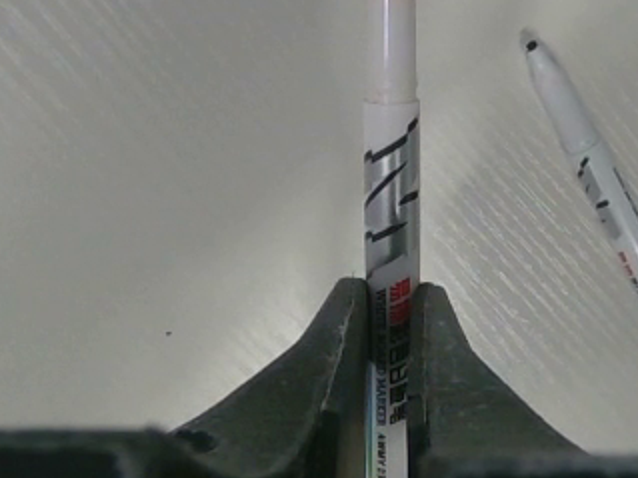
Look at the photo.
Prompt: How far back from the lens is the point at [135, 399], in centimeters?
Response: 21 centimeters

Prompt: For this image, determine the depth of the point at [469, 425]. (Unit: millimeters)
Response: 81 millimeters

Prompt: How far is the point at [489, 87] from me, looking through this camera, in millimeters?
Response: 194 millimeters

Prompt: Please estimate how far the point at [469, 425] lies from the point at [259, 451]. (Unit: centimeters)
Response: 2 centimeters

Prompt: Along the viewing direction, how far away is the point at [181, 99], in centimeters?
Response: 19 centimeters

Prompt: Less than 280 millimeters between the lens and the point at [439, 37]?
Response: yes

